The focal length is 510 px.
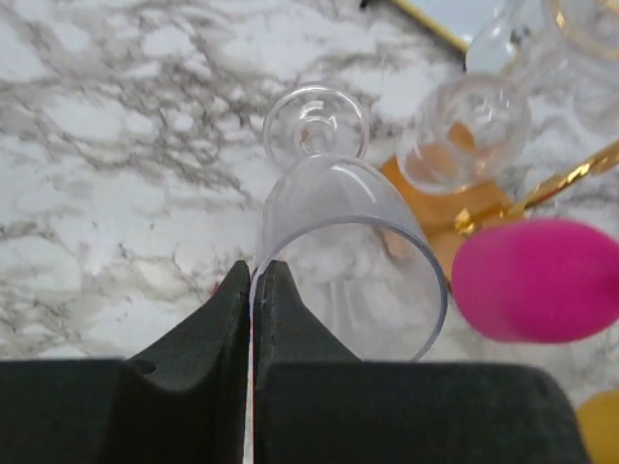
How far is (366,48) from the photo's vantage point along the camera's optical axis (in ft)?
1.950

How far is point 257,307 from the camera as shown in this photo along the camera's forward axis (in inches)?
4.26

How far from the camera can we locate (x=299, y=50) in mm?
575

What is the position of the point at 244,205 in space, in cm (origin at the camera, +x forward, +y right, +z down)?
(52.1, -6.8, -2.8)

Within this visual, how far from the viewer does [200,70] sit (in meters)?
0.545

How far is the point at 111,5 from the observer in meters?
0.541

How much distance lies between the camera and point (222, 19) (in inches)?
22.23

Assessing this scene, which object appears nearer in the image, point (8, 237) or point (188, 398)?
point (188, 398)

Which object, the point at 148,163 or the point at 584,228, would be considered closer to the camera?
the point at 584,228

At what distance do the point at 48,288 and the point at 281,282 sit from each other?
419mm

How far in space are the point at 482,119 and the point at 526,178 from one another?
320mm

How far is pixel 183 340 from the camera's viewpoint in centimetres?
8.7

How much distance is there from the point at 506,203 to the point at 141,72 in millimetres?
424

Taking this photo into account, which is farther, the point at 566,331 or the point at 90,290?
the point at 90,290

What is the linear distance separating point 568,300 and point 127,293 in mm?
372

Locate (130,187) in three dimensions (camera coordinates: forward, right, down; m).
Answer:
(0.501, -0.181, -0.045)

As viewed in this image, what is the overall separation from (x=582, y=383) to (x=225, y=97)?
48.9 centimetres

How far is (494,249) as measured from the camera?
1.047 ft

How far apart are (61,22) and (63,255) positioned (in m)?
0.259

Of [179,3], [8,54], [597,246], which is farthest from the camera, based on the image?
[179,3]

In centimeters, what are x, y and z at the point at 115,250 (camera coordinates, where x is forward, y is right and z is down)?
(48.4, -18.9, 1.8)

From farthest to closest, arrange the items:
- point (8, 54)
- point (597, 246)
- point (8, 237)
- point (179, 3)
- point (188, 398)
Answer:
point (179, 3), point (8, 54), point (8, 237), point (597, 246), point (188, 398)

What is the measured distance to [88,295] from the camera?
0.470m
